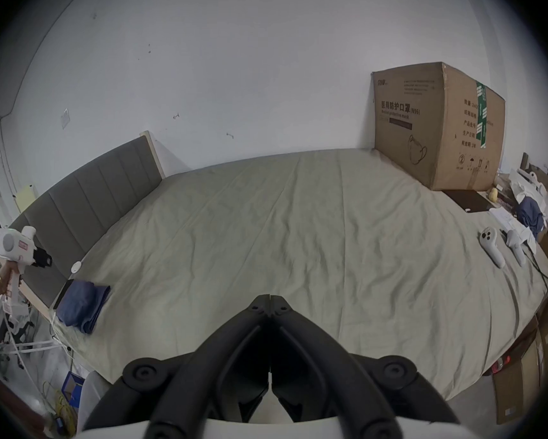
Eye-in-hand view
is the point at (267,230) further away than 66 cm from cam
nope

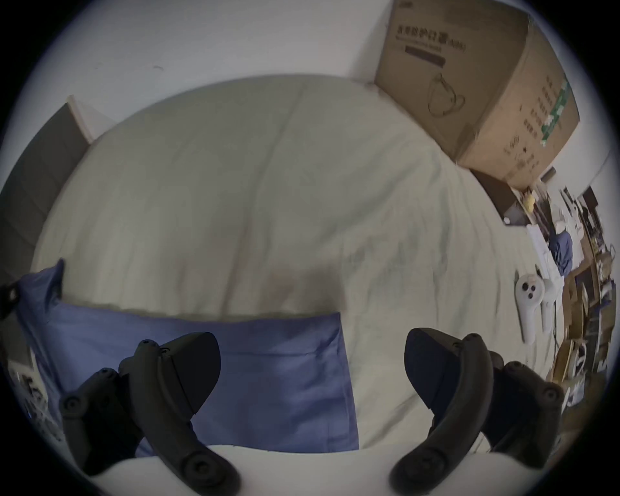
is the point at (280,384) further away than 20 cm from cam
nope

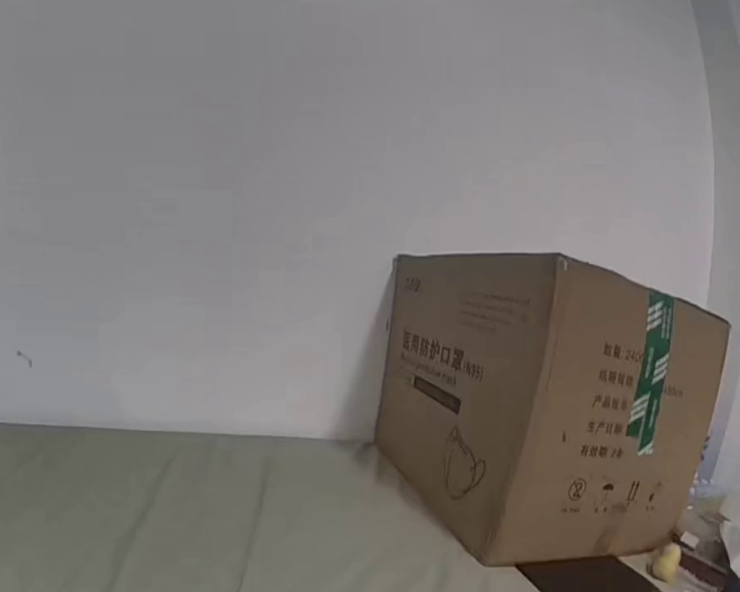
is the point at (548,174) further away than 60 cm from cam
yep

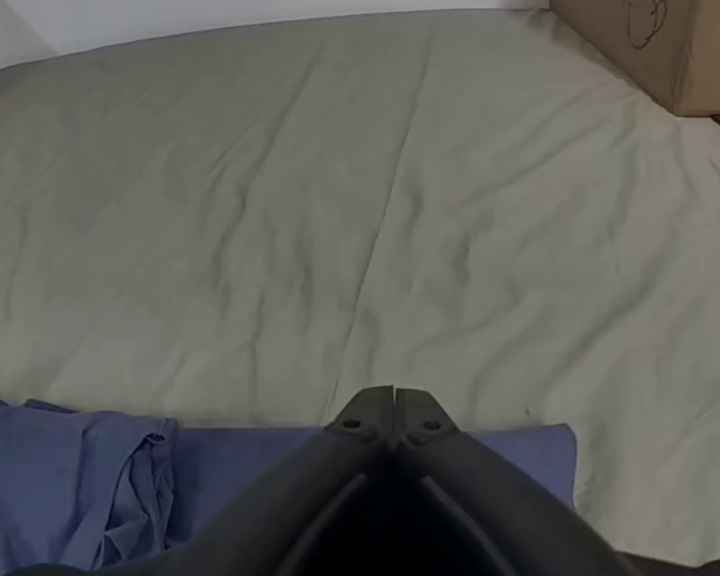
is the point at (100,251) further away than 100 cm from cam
nope

